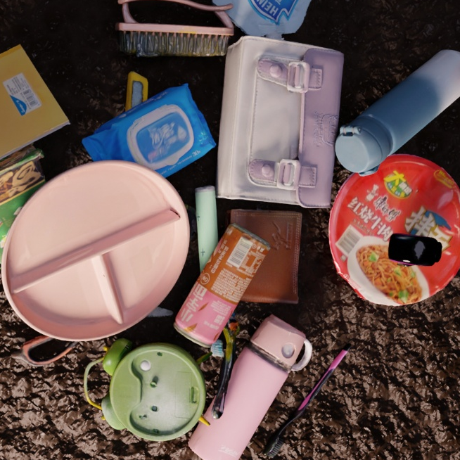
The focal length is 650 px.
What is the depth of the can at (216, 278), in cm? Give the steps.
Edge pixels: (253, 233), (190, 341)
Physical span across the view: about 15.1 cm
Span in the image = sqrt((253 - 190)^2 + (341 - 233)^2) = 125 px
Depth = focal length * physical span / span in the image = 650 * 15.1 / 125 = 78.5 cm
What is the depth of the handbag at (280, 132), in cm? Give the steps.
Edge pixels: (286, 41), (271, 202)
Physical span across the view: about 20.2 cm
Span in the image = sqrt((286 - 271)^2 + (202 - 41)^2) = 162 px
Depth = focal length * physical span / span in the image = 650 * 20.2 / 162 = 81.0 cm
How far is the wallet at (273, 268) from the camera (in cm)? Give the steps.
Edge pixels: (265, 210), (265, 303)
Physical span across the view: about 12.0 cm
Span in the image = 303 - 210 = 93 px
Depth = focal length * physical span / span in the image = 650 * 12.0 / 93 = 83.9 cm
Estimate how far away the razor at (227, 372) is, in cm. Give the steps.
Edge pixels: (234, 312), (218, 418)
Physical span across the view: about 13.3 cm
Span in the image = sqrt((234 - 218)^2 + (418 - 312)^2) = 107 px
Depth = focal length * physical span / span in the image = 650 * 13.3 / 107 = 80.8 cm
